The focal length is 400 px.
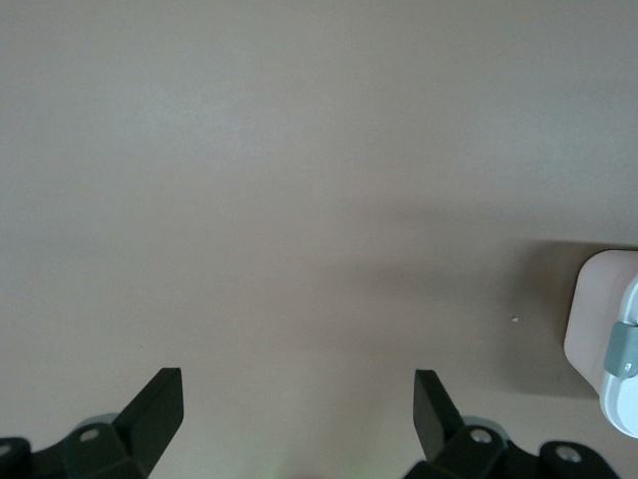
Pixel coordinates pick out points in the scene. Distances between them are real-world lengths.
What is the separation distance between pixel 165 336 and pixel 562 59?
2.380 feet

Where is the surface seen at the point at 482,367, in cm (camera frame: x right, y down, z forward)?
(26.7, 20.9, 63.5)

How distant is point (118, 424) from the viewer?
0.381 feet

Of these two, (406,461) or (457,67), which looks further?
(406,461)

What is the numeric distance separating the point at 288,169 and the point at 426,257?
0.25 meters

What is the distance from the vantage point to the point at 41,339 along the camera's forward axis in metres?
0.65

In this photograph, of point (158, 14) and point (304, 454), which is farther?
point (304, 454)

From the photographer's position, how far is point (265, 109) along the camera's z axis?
0.57m

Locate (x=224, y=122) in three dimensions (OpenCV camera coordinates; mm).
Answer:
(-138, -170, 576)

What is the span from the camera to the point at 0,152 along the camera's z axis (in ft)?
1.96

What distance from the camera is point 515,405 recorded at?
0.65m

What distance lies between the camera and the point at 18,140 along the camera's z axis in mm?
592

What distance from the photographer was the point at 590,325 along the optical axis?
0.54m

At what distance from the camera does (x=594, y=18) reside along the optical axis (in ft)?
1.75

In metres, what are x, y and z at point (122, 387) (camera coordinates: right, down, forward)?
(-0.333, 0.252, 0.666)

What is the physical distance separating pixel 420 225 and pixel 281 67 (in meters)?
0.31

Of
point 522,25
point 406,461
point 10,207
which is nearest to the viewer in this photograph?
point 522,25

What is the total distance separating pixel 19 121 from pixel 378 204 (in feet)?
1.79

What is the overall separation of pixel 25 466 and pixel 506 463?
121 millimetres

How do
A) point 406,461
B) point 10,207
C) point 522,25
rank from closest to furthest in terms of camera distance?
point 522,25
point 10,207
point 406,461

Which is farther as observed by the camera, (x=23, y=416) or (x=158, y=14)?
(x=23, y=416)

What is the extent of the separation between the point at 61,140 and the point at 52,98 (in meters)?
0.06

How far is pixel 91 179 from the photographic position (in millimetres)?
599
